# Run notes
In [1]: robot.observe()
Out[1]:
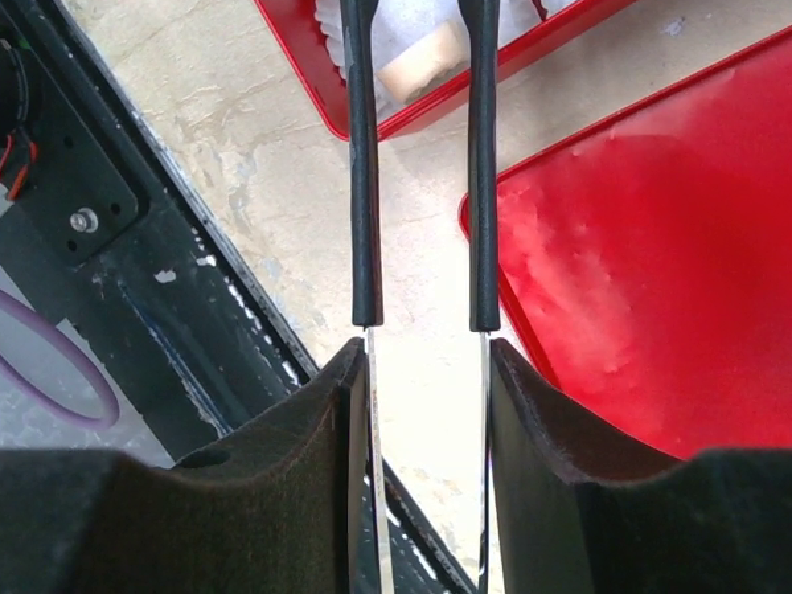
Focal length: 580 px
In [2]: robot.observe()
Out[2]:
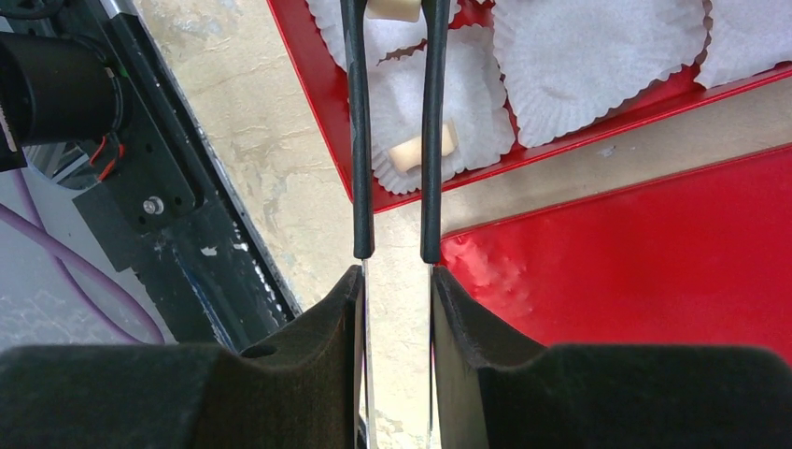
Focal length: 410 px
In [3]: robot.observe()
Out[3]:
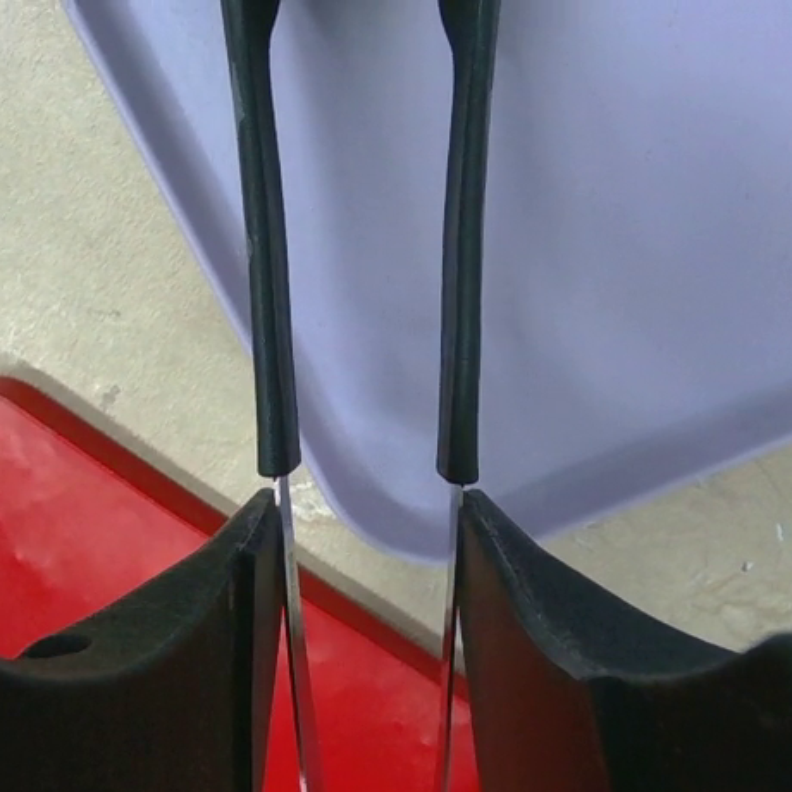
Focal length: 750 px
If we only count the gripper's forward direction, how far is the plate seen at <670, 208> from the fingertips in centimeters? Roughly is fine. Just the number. 7
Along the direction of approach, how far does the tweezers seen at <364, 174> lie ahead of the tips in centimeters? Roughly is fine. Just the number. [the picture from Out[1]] 2
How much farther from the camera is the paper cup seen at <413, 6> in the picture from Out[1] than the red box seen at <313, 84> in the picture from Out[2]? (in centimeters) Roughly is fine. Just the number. 5
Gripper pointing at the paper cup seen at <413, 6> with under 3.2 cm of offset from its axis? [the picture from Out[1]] Yes.
